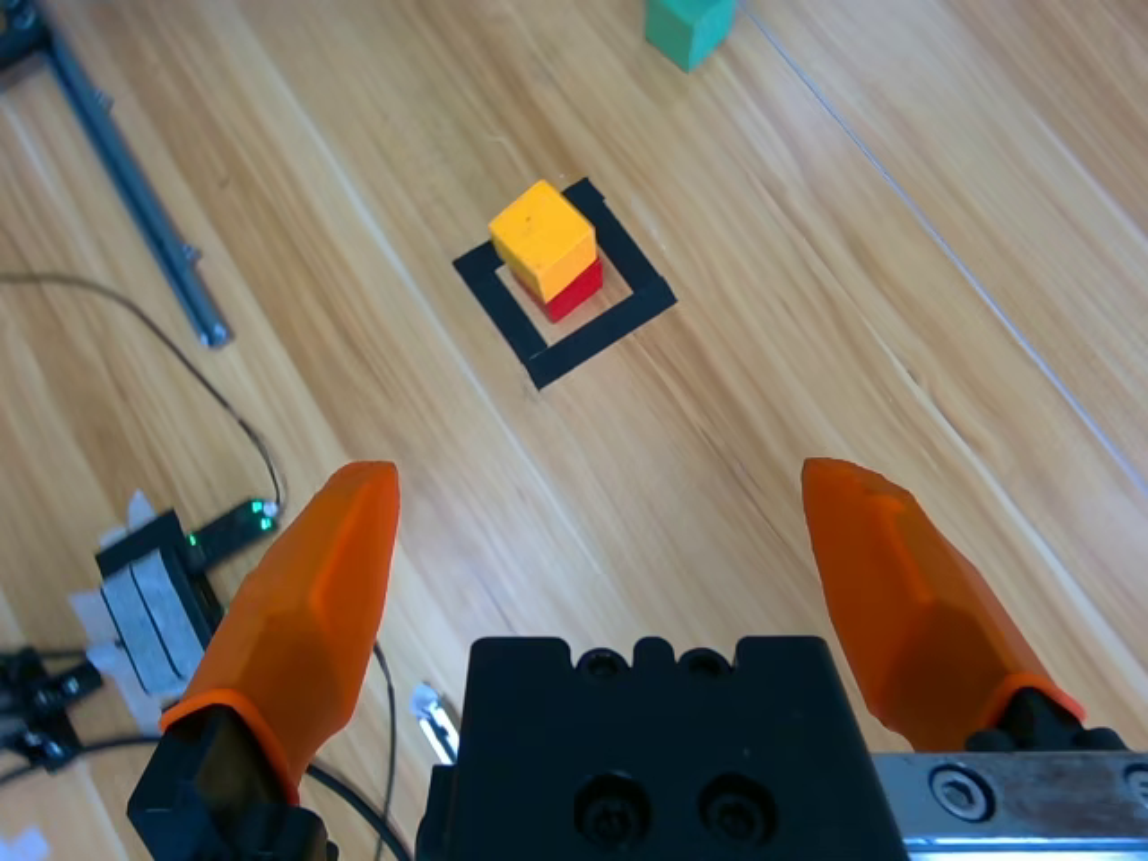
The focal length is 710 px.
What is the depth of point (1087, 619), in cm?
38.9
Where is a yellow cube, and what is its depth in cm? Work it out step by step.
Location: (544, 237)
Edges: (513, 204), (577, 277)
Span in the image = sqrt((577 - 513)**2 + (277 - 204)**2) = 97 px
Actual span ~ 5.1 cm
Depth = focal length * actual span / span in the image = 710 * 5.1 / 97 = 37.3 cm
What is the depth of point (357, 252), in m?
0.451
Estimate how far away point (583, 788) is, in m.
0.067
